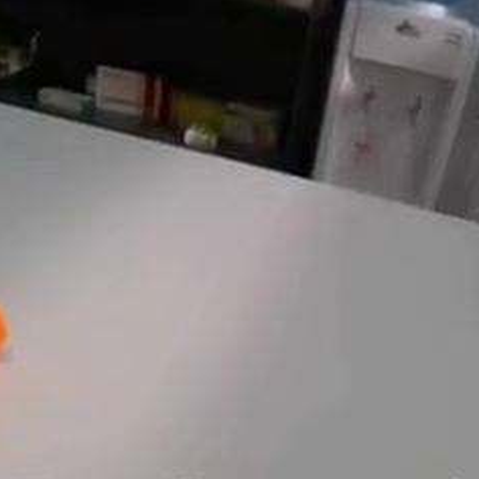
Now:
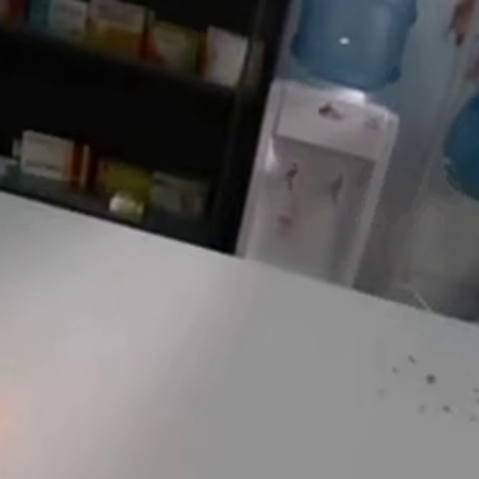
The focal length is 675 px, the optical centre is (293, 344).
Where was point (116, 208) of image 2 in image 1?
[190, 140]
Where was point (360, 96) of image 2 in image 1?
[440, 10]
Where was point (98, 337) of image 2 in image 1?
[201, 268]
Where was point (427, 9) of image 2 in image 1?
out of view
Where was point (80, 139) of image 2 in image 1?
[152, 71]
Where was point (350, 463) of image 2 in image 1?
[457, 389]
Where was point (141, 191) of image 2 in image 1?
[214, 123]
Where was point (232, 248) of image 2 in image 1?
[308, 174]
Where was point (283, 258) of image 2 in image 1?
[360, 185]
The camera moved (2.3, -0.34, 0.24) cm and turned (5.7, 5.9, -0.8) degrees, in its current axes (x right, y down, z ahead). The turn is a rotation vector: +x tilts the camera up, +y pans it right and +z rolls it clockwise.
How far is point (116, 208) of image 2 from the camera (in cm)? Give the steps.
Same point in image 1: (190, 140)
Lens distortion: small
With the camera's turn undone = (190, 140) rotated by (-5.7, -5.9, 0.8) degrees = (123, 206)
Shift in x = 123 - 116 = 7 px, too small to triangulate
Depth: about 171.3 cm
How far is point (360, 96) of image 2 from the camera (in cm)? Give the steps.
Same point in image 1: (440, 10)
Lens distortion: small
With the camera's turn undone = (440, 10) rotated by (-5.7, -5.9, 0.8) degrees = (368, 96)
Shift in x = 368 - 360 = 8 px, too small to triangulate
Depth: about 152.0 cm
